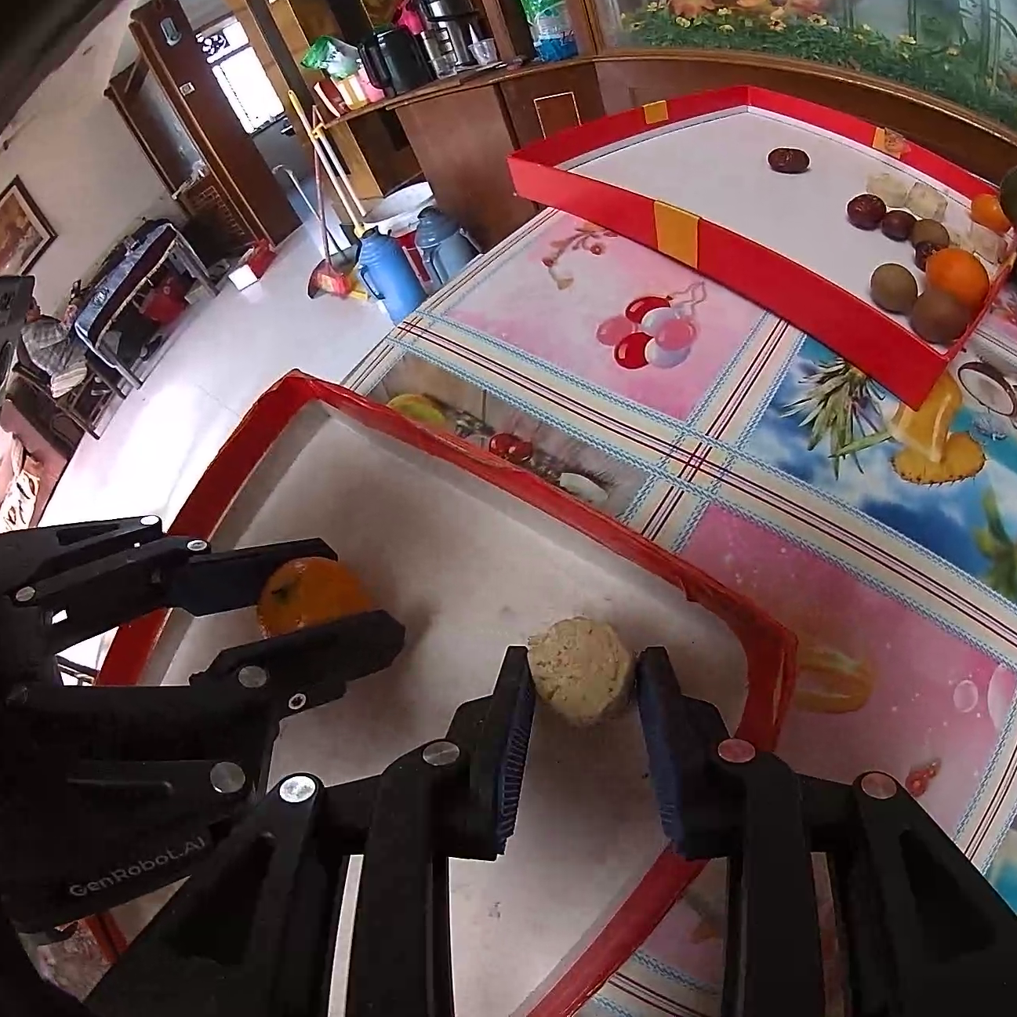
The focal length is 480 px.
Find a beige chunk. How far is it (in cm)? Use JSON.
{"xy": [579, 661], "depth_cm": 10.8}
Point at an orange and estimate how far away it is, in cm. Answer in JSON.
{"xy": [309, 590], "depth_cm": 12.1}
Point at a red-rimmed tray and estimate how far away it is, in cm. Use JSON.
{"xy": [679, 176], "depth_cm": 23.3}
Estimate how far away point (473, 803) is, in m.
0.07
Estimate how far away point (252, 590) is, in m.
0.12
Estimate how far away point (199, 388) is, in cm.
176.4
